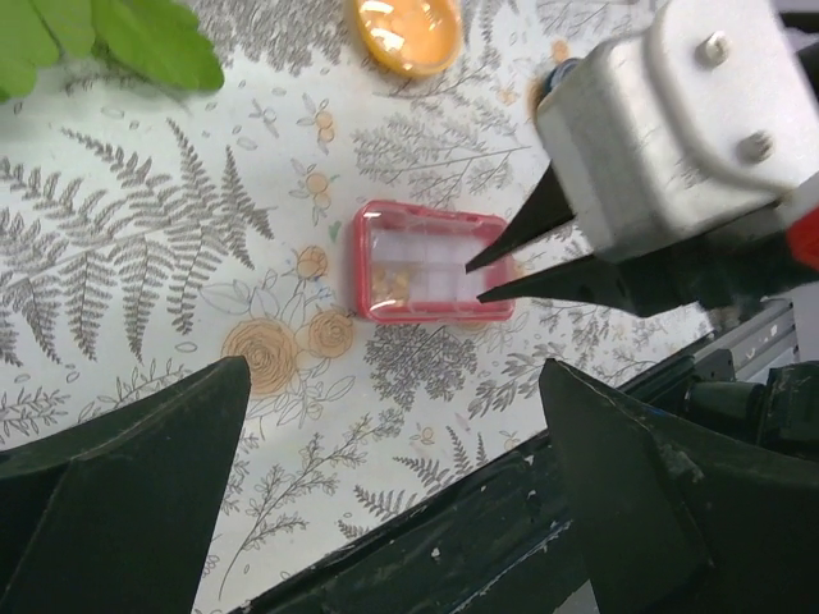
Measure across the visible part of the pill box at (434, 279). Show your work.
Real size ~ 6.6 cm
Endpoints: (434, 210), (434, 320)
Apparent size = 320 - 210 = 110 px
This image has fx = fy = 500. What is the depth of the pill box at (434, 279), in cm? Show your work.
Distance = focal length * real size / apparent size = 500 * 6.6 / 110 = 30.0 cm
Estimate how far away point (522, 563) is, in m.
0.35
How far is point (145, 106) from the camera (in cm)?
22.6
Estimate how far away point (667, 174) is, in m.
0.09
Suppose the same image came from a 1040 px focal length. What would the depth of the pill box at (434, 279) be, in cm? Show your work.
Distance = focal length * real size / apparent size = 1040 * 6.6 / 110 = 62.4 cm
